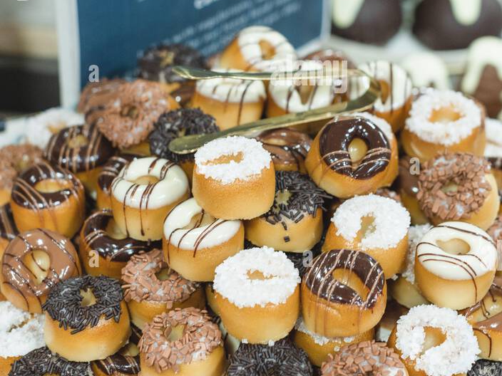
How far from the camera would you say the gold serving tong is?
757 mm
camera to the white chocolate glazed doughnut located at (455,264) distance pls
696 mm
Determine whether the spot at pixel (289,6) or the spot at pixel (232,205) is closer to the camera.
The spot at pixel (232,205)
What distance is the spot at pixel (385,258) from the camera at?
707 mm
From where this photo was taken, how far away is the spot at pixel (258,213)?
706 mm
